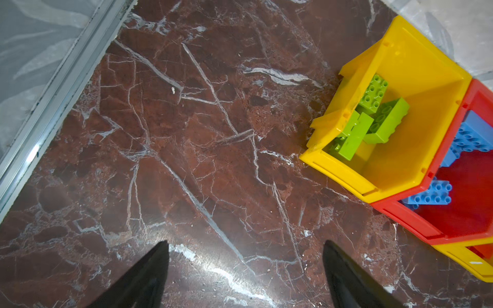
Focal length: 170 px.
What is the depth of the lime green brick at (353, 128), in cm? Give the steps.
Real size ≈ 6.6 cm
Endpoints: (338, 155), (363, 112)
Apparent size = √((363 - 338)² + (155 - 112)²) = 50 px
Distance = focal length × real size / apparent size = 170 × 6.6 / 50 = 22.4 cm
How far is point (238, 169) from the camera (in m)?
0.256
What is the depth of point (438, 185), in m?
0.239
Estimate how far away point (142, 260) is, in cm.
7.8
